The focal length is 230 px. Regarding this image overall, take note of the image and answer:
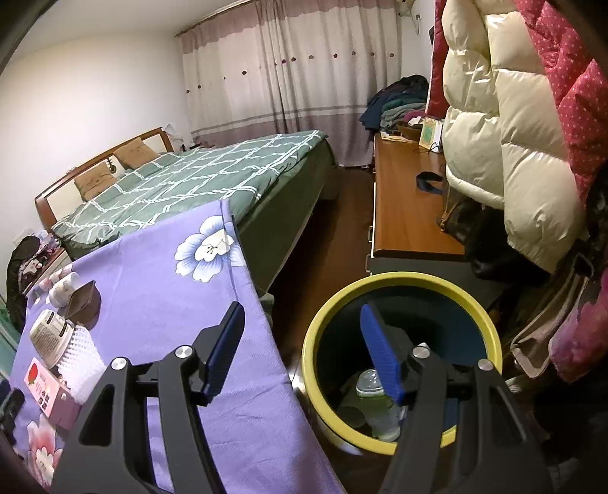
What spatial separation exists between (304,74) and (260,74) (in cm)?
58.5

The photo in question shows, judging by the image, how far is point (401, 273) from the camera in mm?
302

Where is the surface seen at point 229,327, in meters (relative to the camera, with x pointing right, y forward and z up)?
(-0.031, 0.095, -0.034)

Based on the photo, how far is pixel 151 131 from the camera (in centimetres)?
224.8

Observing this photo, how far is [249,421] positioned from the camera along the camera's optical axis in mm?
135

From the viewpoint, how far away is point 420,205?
2.271ft

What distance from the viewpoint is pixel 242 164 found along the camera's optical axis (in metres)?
1.347

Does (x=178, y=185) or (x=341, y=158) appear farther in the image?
(x=341, y=158)

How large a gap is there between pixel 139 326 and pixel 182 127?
3.533m

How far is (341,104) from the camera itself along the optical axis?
233.3 cm

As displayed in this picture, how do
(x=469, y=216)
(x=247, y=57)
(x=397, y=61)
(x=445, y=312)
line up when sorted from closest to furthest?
(x=445, y=312)
(x=469, y=216)
(x=397, y=61)
(x=247, y=57)

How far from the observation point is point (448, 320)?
0.274 m

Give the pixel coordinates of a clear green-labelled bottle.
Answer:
(374, 395)

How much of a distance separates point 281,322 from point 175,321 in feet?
3.166

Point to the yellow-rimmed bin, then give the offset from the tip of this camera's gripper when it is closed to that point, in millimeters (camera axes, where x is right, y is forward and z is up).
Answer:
(402,283), offset (138, 170, -12)

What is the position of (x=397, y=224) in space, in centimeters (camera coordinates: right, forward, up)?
(27.5, 62.8, 7.1)

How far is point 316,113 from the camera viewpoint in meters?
2.477

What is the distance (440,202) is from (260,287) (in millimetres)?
753

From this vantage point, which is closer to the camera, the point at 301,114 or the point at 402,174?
the point at 402,174
